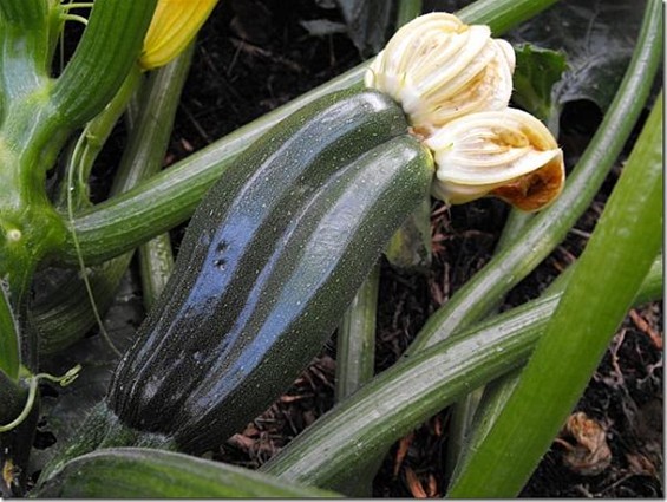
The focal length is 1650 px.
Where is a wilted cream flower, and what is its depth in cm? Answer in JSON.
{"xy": [443, 70], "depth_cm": 66.7}
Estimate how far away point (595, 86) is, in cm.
89.1
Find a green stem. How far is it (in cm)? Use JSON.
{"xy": [576, 325], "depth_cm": 54.0}
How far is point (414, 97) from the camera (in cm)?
67.1
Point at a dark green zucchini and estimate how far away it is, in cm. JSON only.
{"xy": [266, 272], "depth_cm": 63.9}
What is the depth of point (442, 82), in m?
0.666
